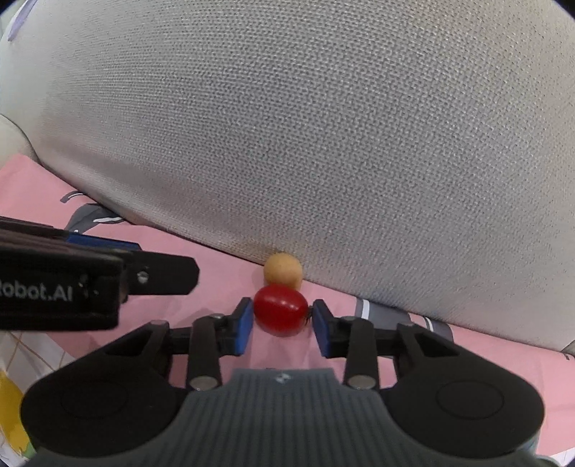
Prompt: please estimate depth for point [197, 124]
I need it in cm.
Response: 14.3 centimeters

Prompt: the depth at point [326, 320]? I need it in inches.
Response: 4.2 inches

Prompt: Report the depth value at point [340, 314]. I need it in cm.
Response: 18.0 centimeters

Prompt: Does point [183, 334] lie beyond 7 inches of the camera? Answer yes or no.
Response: No

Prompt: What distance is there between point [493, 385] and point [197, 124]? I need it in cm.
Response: 17.8 centimeters

